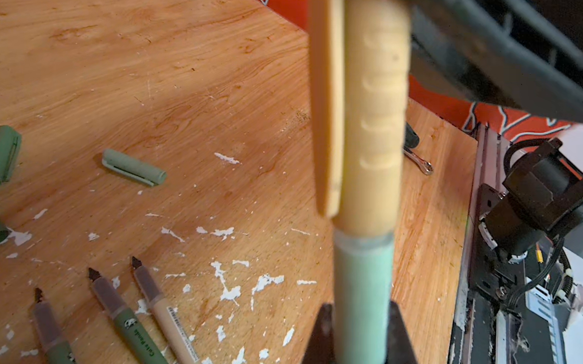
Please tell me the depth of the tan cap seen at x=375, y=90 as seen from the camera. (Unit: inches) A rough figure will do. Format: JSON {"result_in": 2}
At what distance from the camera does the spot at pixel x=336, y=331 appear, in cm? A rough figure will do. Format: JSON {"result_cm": 7}
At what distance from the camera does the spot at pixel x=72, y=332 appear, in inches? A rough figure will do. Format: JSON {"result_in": 11}
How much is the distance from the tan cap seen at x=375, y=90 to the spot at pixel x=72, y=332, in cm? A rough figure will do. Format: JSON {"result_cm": 29}
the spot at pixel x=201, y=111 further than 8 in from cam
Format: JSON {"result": true}
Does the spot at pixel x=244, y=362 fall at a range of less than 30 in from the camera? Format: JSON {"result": true}
